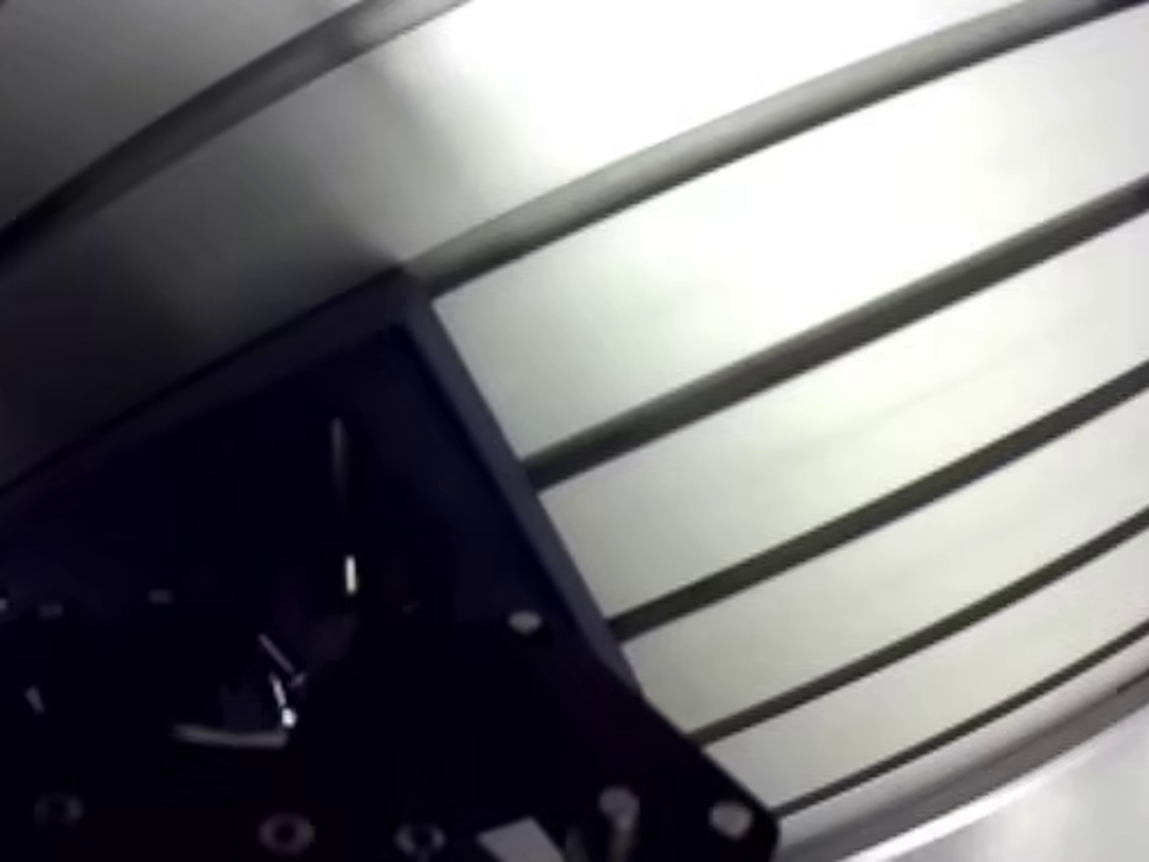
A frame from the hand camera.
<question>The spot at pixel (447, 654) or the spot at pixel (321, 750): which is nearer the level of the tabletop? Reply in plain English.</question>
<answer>The spot at pixel (447, 654) is lower.</answer>
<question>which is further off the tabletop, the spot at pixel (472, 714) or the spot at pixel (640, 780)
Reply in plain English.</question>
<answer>It's the spot at pixel (640, 780).</answer>
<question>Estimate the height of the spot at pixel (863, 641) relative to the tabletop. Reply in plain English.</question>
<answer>Its height is 0.0cm.</answer>
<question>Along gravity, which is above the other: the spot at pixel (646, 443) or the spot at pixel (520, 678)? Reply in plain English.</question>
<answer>The spot at pixel (520, 678) is higher.</answer>
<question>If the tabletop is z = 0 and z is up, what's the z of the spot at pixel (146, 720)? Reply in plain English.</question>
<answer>It's 9.4cm up.</answer>
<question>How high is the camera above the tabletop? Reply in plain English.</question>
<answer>It's 16.9cm up.</answer>
